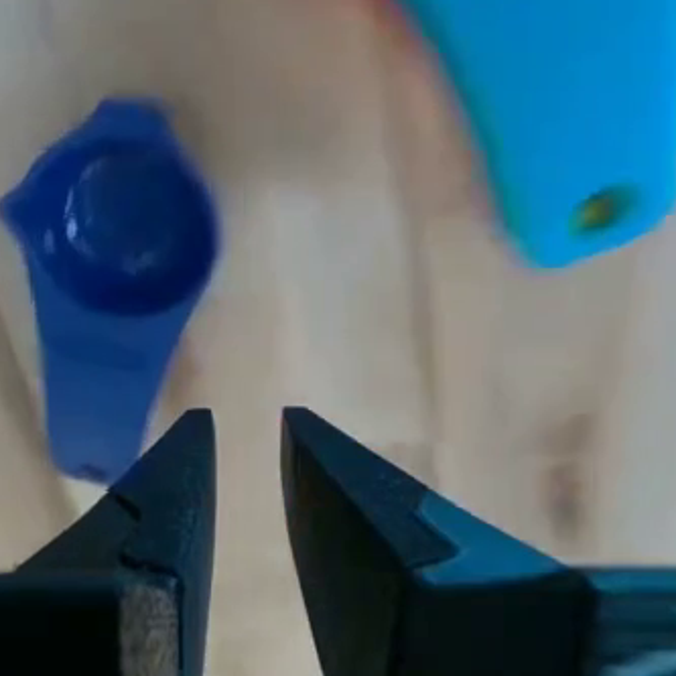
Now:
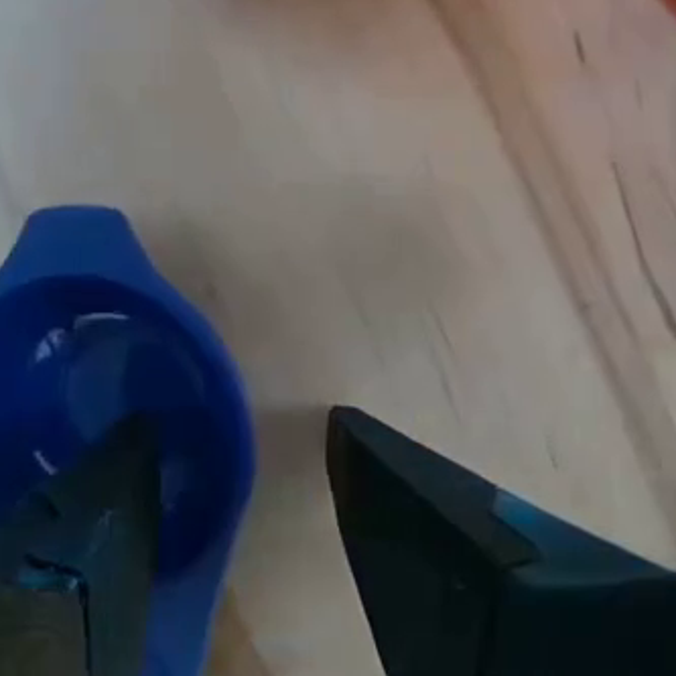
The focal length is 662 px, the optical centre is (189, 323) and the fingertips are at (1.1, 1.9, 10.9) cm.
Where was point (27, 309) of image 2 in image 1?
[88, 153]
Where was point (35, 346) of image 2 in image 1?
[84, 168]
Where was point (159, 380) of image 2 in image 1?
[157, 200]
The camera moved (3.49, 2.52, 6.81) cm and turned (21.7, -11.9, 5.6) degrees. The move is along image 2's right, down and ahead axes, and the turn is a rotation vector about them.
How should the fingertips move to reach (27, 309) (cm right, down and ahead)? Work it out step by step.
Same point in image 1: (88, 153)
Lens distortion: small
With the camera's turn undone = (88, 153) rotated by (-21.7, 11.9, -5.6) degrees = (225, 412)
Shift in x = 225 - 27 = 198 px
Pixels from centre = 225 - 189 = 36 px
Depth = (focal length * move right - pixels from centre * move ahead) / shift = (662 * 3.49 - 36 * 6.81) / 198 = (2310.38 - 245.16) / 198 = 2065.22 / 198 = 10.4 cm
Right of the camera = (x - centre x) * depth / focal length = (27 - 189) * 10.4 / 662 = -2.5 cm
Down from the camera = (y - centre y) * depth / focal length = (309 - 323) * 10.4 / 662 = -0.2 cm
From the fingertips = (right, down, depth) - fingertips = (-2.5, -0.2, 10.4) - (1.1, 1.9, 10.9) = (-3.6, -2.1, -0.5) cm
Would closing now pinch that exact spot? no
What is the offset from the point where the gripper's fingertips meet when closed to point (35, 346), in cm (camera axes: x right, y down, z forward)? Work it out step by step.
Same point in image 1: (84, 168)
Lens distortion: small
With the camera's turn undone = (84, 168) rotated by (-21.7, 11.9, -5.6) degrees = (222, 427)
Shift in x = 222 - 35 = 187 px
Pixels from centre = 222 - 189 = 33 px
Depth = (focal length * move right - pixels from centre * move ahead) / shift = (662 * 3.49 - 33 * 6.81) / 187 = (2310.38 - 224.73) / 187 = 2085.65 / 187 = 11.2 cm
Right of the camera = (x - centre x) * depth / focal length = (35 - 189) * 11.2 / 662 = -2.6 cm
Down from the camera = (y - centre y) * depth / focal length = (346 - 323) * 11.2 / 662 = 0.4 cm
From the fingertips = (right, down, depth) - fingertips = (-2.6, 0.4, 11.2) - (1.1, 1.9, 10.9) = (-3.7, -1.5, 0.3) cm
Would closing now pinch that exact spot? maybe
